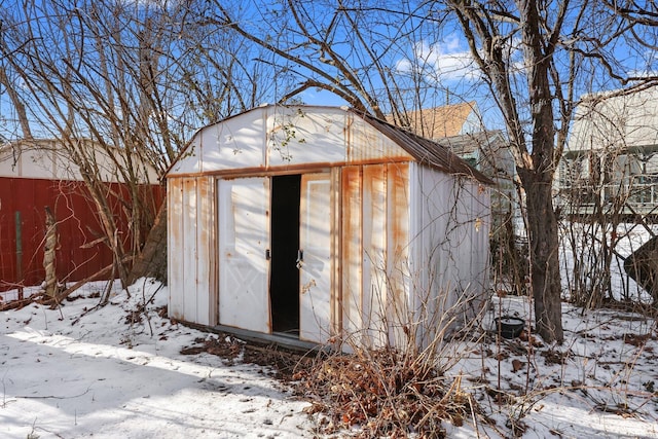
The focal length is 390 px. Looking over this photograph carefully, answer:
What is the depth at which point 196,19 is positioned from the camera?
6.25 meters

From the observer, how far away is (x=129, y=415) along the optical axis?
3.22m

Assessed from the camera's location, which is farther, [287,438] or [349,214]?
[349,214]

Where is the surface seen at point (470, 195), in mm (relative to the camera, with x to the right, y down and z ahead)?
(1966, -329, 5410)

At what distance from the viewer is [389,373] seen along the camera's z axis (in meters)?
3.14

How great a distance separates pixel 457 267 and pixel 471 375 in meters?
1.46

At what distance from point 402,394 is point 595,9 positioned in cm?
527

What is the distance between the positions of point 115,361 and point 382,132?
12.9 ft

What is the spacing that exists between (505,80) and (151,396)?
5.18 meters

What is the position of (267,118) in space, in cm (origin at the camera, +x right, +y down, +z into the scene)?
(-76, -124, 480)

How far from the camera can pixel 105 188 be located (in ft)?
24.5

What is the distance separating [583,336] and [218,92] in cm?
748

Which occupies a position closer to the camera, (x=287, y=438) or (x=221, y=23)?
(x=287, y=438)

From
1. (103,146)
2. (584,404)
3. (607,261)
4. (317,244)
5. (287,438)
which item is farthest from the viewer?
(103,146)

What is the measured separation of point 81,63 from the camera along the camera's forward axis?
673 centimetres

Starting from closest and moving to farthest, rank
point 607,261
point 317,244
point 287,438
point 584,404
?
point 287,438, point 584,404, point 317,244, point 607,261

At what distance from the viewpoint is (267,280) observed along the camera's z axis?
15.9ft

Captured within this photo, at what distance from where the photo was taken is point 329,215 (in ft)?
14.5

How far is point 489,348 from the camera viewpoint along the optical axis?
4.51 metres

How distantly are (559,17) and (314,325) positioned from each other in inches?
175

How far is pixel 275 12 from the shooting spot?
243 inches

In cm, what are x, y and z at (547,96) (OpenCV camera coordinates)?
(261, -147, 464)

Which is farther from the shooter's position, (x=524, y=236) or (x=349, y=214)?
(x=524, y=236)
